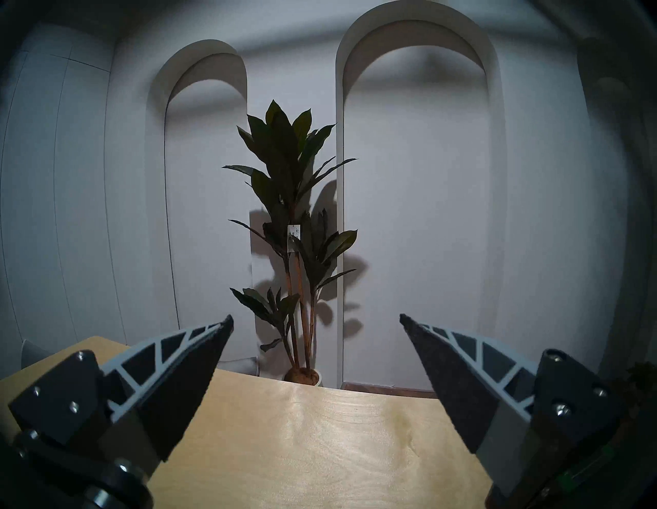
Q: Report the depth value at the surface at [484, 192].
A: roughly 123.4 centimetres
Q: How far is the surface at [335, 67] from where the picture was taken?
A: roughly 114.3 centimetres
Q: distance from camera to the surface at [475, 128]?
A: roughly 119.4 centimetres
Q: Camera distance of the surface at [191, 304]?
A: roughly 181.0 centimetres
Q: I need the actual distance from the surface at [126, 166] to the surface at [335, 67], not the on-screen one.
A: roughly 150.2 centimetres
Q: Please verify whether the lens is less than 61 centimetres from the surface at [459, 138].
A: no
